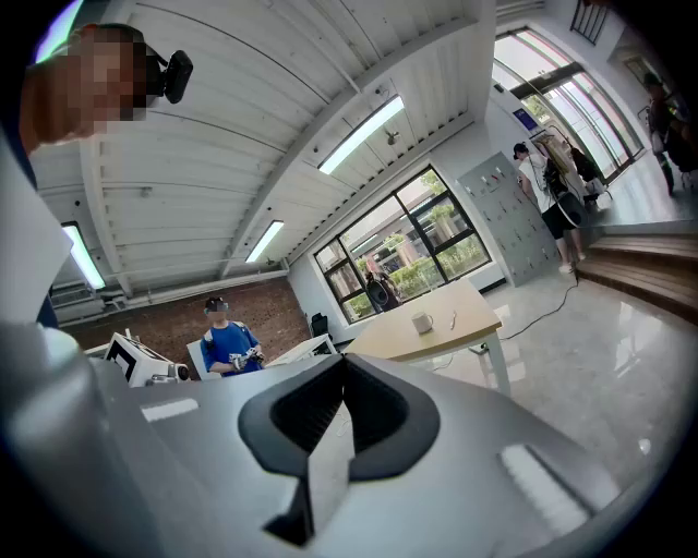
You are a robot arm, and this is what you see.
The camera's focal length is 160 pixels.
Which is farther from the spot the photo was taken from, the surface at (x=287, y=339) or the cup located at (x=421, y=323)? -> The surface at (x=287, y=339).
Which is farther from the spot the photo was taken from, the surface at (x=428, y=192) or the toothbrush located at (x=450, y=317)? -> The surface at (x=428, y=192).
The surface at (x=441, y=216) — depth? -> 272.9 centimeters.
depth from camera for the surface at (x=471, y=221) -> 239.6 centimeters.
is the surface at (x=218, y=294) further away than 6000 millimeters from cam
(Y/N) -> N.
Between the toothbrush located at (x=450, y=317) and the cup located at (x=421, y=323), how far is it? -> 16.5 centimeters.
